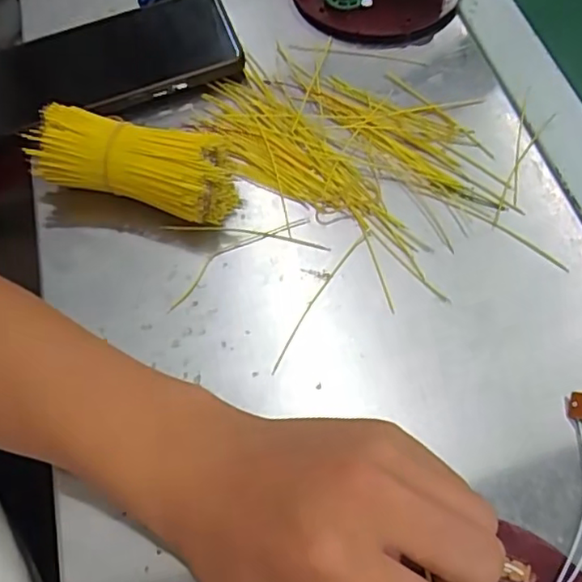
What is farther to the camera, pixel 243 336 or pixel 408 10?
pixel 408 10

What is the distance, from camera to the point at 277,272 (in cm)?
32.9

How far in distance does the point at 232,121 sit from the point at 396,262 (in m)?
0.14

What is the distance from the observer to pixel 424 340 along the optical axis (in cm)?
30.4

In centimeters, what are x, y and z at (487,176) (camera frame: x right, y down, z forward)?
(11.4, -6.7, 35.0)

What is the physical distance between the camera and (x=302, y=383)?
29.9 cm

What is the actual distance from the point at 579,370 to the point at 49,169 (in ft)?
0.98

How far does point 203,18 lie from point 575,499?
358 millimetres

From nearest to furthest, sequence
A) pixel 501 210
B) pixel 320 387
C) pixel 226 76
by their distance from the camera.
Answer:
pixel 320 387 < pixel 501 210 < pixel 226 76

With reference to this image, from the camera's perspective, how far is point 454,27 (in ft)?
1.35

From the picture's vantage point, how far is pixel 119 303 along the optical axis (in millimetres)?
328

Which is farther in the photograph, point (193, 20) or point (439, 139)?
point (193, 20)

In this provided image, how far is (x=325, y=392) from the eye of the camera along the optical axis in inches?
11.67

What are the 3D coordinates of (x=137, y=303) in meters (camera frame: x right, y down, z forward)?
(-0.082, 0.007, 0.326)

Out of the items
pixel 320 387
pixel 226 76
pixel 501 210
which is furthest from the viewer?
pixel 226 76

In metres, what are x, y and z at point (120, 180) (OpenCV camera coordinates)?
(-0.094, -0.061, 0.336)

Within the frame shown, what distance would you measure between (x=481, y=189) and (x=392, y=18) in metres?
0.14

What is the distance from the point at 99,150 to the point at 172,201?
49 millimetres

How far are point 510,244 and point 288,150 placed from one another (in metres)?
0.14

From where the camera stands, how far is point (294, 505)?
198 millimetres

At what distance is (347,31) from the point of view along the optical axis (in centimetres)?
40.6

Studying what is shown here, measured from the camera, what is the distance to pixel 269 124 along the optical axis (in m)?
0.37

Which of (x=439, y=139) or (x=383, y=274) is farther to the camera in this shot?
(x=439, y=139)
